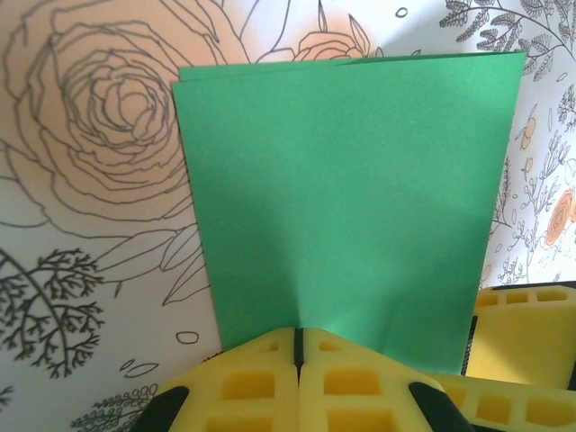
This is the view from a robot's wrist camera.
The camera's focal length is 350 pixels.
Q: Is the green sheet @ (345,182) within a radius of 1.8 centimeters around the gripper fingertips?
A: no
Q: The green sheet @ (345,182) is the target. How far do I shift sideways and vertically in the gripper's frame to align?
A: right 1.1 centimeters, up 4.2 centimeters
